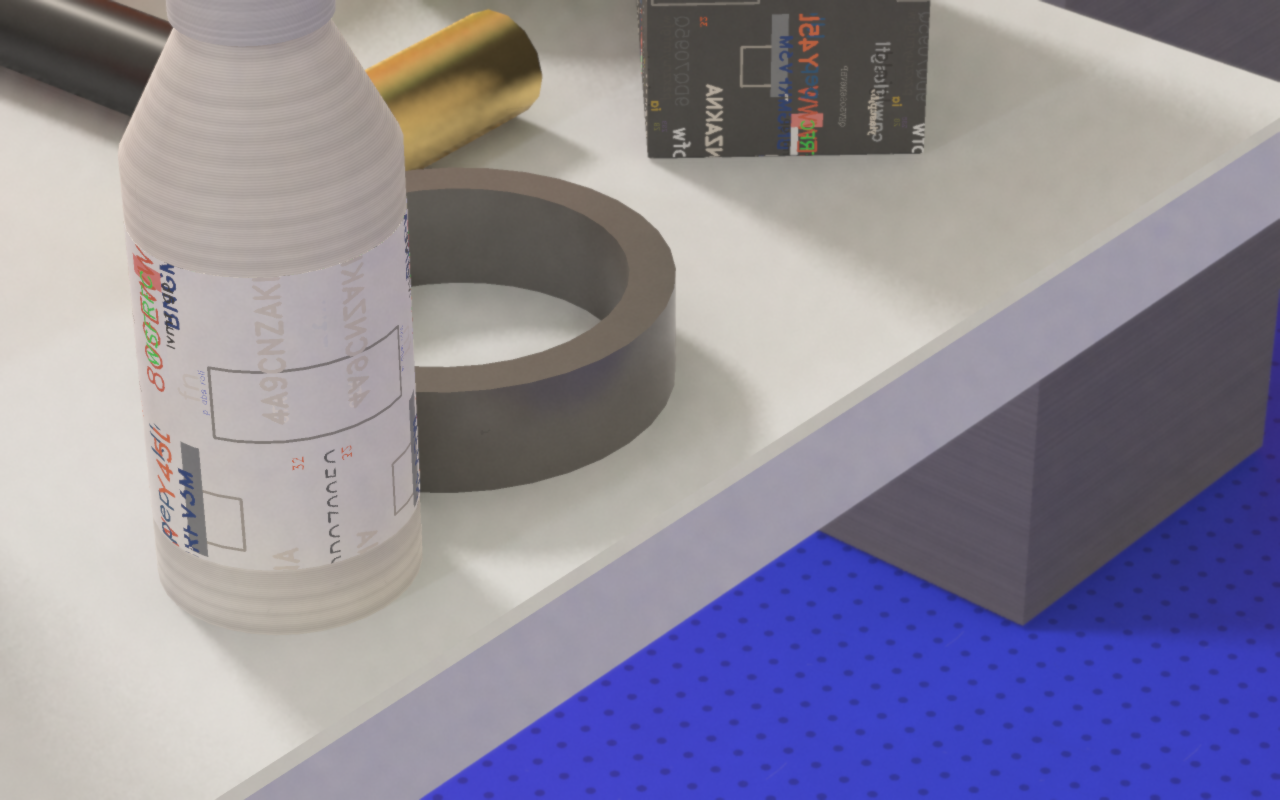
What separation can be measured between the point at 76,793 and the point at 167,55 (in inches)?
5.22

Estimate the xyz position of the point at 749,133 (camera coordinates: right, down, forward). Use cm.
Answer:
(2.6, -6.3, 80.4)

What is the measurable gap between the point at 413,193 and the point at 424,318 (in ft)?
0.091

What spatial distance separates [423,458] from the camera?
26.78 inches

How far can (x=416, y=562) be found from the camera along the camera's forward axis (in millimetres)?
658

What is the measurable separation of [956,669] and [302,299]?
61.04 inches

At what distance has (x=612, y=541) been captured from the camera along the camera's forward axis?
669mm

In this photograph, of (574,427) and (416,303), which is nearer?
(574,427)

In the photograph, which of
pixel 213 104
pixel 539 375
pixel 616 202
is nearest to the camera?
pixel 213 104

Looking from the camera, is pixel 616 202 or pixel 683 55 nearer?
pixel 616 202

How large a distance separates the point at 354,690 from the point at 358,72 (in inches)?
4.52

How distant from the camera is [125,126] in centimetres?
82.3

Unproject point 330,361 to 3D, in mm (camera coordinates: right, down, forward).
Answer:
(-56, -7, 614)

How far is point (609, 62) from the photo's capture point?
2.796ft

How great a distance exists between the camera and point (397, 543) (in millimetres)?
647

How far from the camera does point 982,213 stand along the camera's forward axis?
78.4 cm

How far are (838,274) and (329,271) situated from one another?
0.184 m

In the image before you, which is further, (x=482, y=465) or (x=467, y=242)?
(x=467, y=242)

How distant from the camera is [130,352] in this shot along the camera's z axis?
28.82 inches

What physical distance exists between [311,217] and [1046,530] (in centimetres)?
157.3

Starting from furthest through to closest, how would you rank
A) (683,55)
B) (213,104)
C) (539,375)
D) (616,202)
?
(683,55), (616,202), (539,375), (213,104)

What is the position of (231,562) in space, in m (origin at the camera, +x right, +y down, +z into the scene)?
(-0.077, 0.031, 0.635)

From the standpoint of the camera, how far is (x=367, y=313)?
2.019 feet
